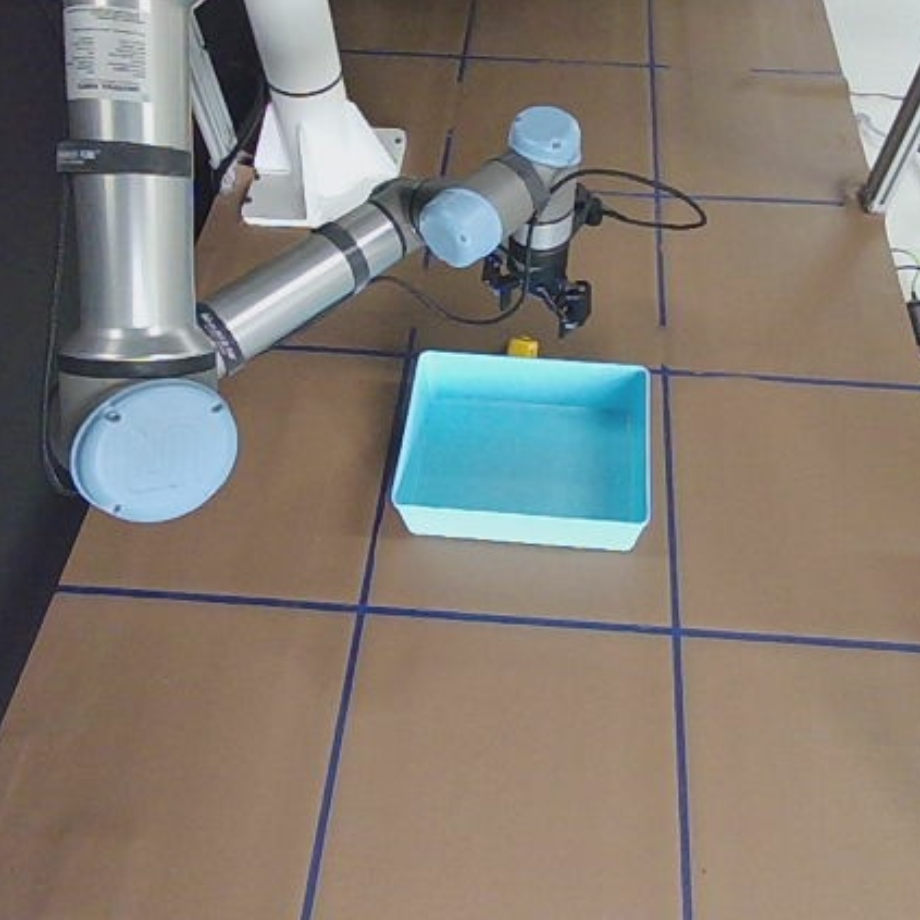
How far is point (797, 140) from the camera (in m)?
1.559
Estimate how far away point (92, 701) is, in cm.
96.0
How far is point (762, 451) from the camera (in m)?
1.158
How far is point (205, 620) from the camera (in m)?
1.013
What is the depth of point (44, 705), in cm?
95.7
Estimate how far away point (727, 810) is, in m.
0.893
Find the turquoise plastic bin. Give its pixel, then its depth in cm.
(536, 451), 115.3 cm
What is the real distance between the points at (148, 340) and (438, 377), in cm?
59.5
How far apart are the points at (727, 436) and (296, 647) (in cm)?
65.8
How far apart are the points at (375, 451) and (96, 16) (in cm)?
70.0
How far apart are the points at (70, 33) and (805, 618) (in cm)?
98.0
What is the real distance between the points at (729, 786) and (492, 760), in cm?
26.9
